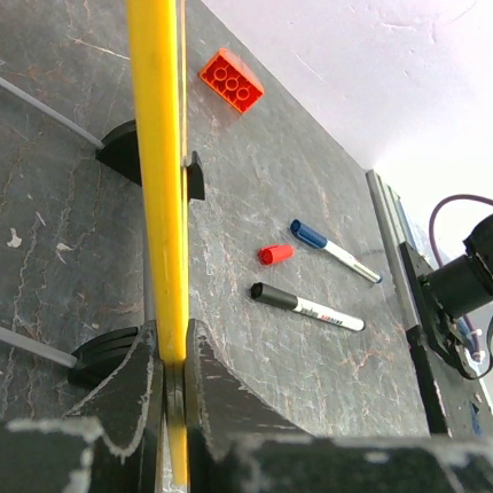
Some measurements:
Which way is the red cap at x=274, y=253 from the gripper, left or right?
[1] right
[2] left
1

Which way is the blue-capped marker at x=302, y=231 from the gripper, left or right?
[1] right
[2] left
1

